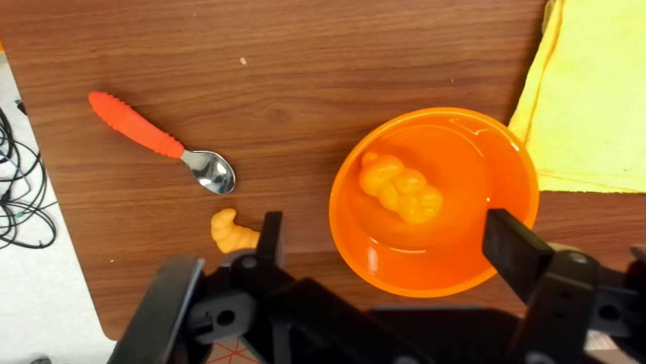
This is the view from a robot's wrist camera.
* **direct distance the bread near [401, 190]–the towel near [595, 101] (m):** 0.169
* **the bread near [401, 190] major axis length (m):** 0.080
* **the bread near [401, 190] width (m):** 0.041
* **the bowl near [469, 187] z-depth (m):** 0.328
